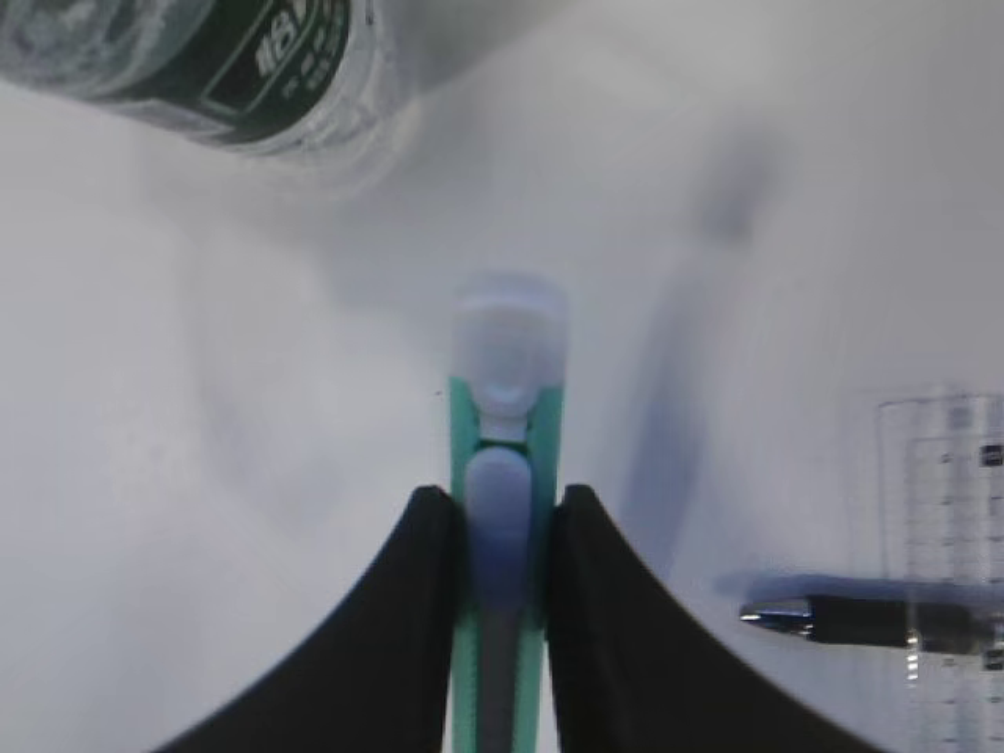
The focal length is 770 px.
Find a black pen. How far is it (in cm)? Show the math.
Location: (938, 628)
Edge pixels: (870, 645), (877, 600)
Size in the image = sqrt((877 - 870)^2 + (645 - 600)^2) = 46 px
True size: about 1.1 cm
Depth = focal length * true size / size in the image = 770 * 1.1 / 46 = 18.4 cm
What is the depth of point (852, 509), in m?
0.20
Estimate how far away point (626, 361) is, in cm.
20.4
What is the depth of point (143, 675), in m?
0.23
